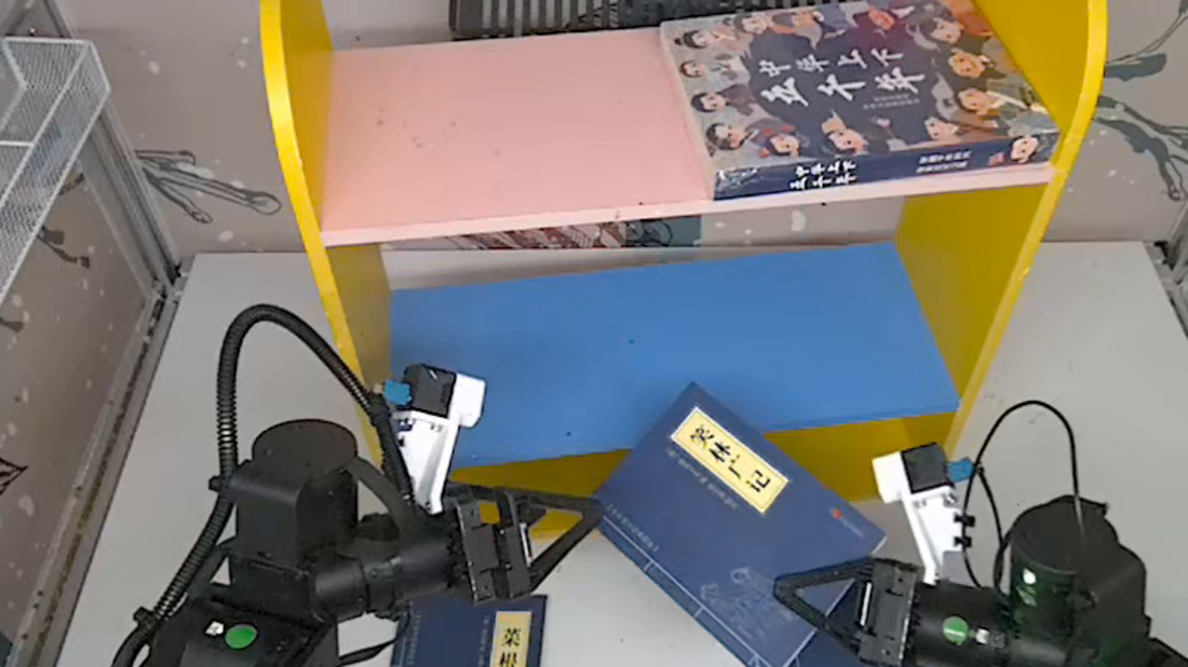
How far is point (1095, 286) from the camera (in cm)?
121.3
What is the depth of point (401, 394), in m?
0.68
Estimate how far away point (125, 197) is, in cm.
116.4
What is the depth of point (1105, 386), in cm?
111.2
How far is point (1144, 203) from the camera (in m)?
1.21
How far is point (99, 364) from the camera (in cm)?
117.9
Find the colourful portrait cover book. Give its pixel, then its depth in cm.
(879, 90), 73.4 cm
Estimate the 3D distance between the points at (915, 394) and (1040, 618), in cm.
33.1
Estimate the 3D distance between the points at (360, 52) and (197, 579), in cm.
40.7
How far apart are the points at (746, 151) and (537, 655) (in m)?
0.47
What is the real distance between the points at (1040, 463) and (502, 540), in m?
0.65
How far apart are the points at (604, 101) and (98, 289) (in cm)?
67.7
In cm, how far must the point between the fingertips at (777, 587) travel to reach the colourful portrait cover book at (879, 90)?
34.9
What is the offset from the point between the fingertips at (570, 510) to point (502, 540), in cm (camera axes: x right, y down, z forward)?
-3.6, 0.4, -9.3
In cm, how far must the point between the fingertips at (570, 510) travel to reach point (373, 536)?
14.5
